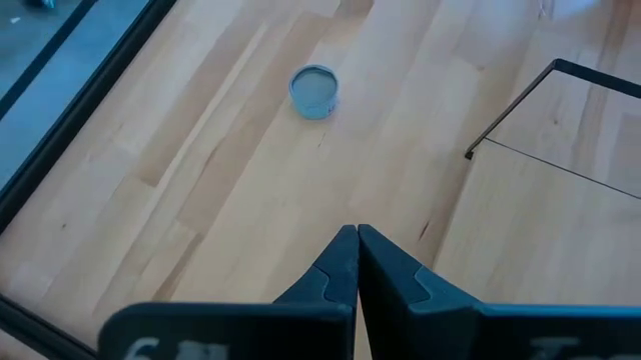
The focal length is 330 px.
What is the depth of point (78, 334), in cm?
37.2
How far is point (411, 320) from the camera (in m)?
0.056
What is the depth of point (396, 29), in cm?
48.3
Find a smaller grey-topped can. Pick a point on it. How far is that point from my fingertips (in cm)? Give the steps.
Where the fingertips would meet: at (353, 239), depth ≈ 11.0 cm
Smaller grey-topped can: at (314, 81), depth ≈ 43.1 cm
Ahead = object depth − fingertip depth = 43.1 − 11.0 = 32.1 cm
Right of the fingertips ≈ -2.1 cm
Down from the fingertips ≈ -15.4 cm
Distance = √(ahead² + right² + down²) = √(32.1² + (-2.1)² + (-15.4)²) = 35.7 cm
